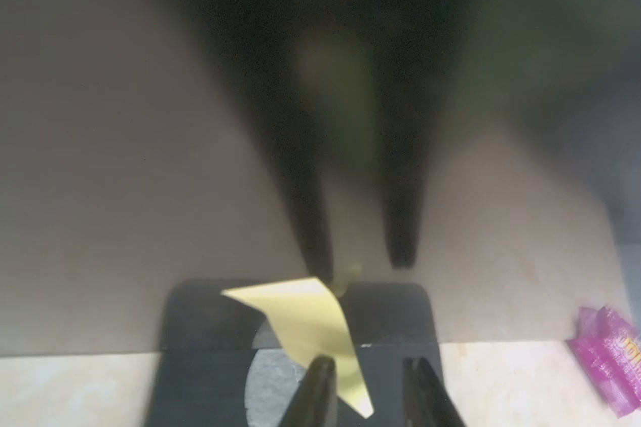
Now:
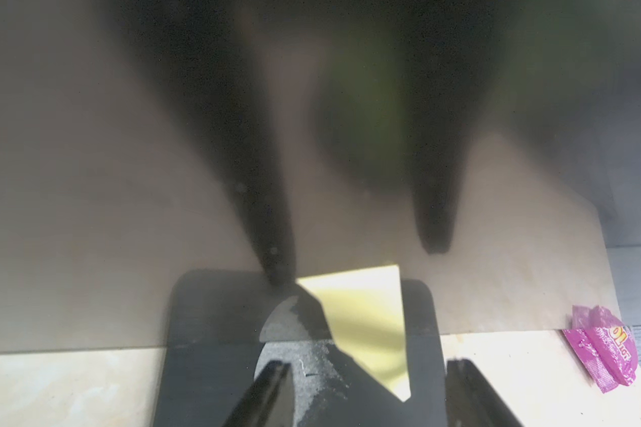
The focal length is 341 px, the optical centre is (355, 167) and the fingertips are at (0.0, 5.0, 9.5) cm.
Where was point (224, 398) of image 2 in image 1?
[217, 400]
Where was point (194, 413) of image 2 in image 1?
[187, 413]
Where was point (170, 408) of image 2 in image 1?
[163, 407]
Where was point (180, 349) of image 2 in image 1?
[174, 354]
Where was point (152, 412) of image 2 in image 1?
[146, 412]
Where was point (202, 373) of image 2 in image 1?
[196, 376]
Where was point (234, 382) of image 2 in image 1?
[227, 385]
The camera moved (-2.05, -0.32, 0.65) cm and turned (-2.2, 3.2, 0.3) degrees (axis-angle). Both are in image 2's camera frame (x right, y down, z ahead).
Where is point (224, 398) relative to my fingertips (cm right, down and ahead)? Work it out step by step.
In image 1: (217, 400)
Lens distortion: small
Corrected for the turn = (217, 400) rotated by (2.2, -3.2, -0.3) degrees = (199, 387)
Disparity in x = 199 - 224 = -25 px
Pixels from centre = 199 - 355 = -156 px
Depth = (focal length * move right - pixels from centre * move ahead) / disparity = (341 * (-2.05) - (-156) * 0.65) / (-25) = (-699.05 - (-101.4)) / (-25) = -597.65 / (-25) = 23.9 cm
Right of the camera: about -9.3 cm
Down from the camera: about 15.2 cm
From the fingertips = (right, down, depth) - fingertips = (-9.3, 15.2, 23.9) - (0.0, 5.0, 9.5) = (-9.3, 10.2, 14.4) cm
Between the fingers? no
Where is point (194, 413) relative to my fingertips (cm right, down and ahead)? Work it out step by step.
In image 1: (187, 413)
Lens distortion: small
Corrected for the turn = (187, 413) rotated by (2.2, -3.2, -0.3) degrees = (169, 401)
Disparity in x = 169 - 194 = -25 px
Pixels from centre = 169 - 355 = -186 px
Depth = (focal length * move right - pixels from centre * move ahead) / disparity = (341 * (-2.05) - (-186) * 0.65) / (-25) = (-699.05 - (-120.9)) / (-25) = -578.15 / (-25) = 23.1 cm
Right of the camera: about -11.0 cm
Down from the camera: about 15.7 cm
From the fingertips = (right, down, depth) - fingertips = (-11.0, 15.7, 23.1) - (0.0, 5.0, 9.5) = (-11.0, 10.7, 13.6) cm
Between the fingers? no
